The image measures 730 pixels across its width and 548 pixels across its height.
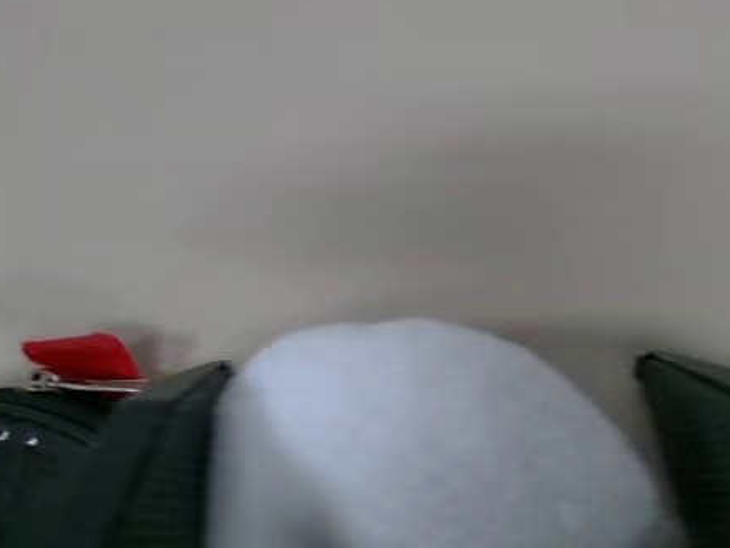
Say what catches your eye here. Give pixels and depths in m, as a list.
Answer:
- white fluffy ball (420, 507): 0.074 m

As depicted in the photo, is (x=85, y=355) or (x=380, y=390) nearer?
(x=380, y=390)

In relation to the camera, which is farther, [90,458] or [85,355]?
[85,355]

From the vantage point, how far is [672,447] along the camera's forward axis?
83 mm

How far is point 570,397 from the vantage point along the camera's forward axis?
8.3 cm

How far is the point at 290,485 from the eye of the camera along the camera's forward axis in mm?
81

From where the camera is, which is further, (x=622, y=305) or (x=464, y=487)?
(x=622, y=305)

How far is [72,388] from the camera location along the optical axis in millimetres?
116

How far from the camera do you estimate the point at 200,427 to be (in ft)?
0.270

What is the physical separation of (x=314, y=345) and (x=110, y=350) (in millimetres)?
46

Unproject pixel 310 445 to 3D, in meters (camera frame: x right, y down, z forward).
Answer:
(-0.007, 0.022, 0.081)

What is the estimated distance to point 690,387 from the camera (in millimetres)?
80

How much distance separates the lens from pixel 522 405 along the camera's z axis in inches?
3.10

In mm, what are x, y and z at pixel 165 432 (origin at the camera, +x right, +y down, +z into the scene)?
(-22, 18, 72)

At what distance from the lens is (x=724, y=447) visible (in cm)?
7.4

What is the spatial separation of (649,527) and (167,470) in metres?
0.058

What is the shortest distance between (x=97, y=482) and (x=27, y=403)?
5.9 cm
